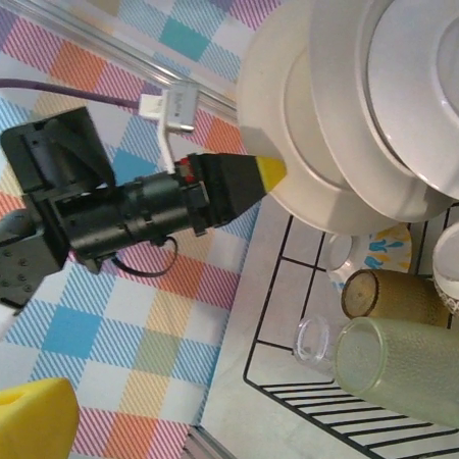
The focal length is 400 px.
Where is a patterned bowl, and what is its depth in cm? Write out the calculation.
Position in the image: (387, 250)
Edges: (326, 265), (411, 248)
Size in pixels = sqrt((411 - 326)^2 + (265 - 248)^2) = 87 px
Physical size ≈ 9.6 cm
Distance from the camera = focal length * physical size / size in pixels = 400 * 9.6 / 87 = 44.1 cm
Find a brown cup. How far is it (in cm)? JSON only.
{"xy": [389, 295], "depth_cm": 35.3}
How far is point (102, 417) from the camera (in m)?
0.794
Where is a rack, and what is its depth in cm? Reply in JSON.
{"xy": [420, 436], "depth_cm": 36.8}
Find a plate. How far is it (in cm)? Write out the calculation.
Position in the image: (279, 128)
Edges: (260, 27), (338, 233)
Size in pixels = sqrt((338 - 260)^2 + (233 - 27)^2) = 220 px
Physical size ≈ 20.2 cm
Distance from the camera = focal length * physical size / size in pixels = 400 * 20.2 / 220 = 36.7 cm
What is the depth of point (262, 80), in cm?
36.1
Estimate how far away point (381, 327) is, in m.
0.286
